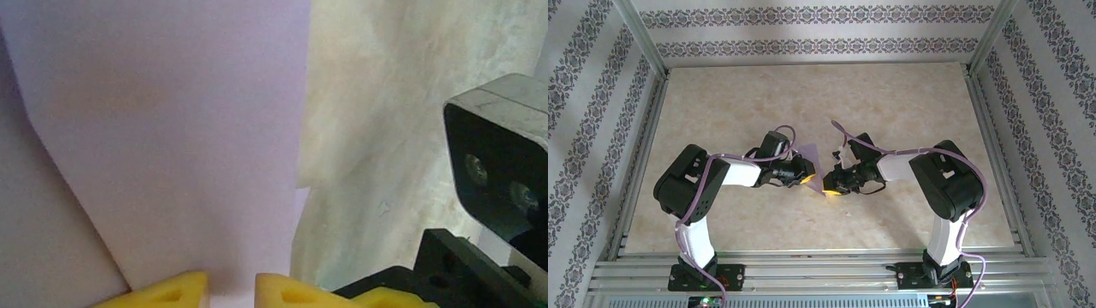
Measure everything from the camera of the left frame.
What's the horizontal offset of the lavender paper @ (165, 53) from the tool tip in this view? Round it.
1 cm to the left.
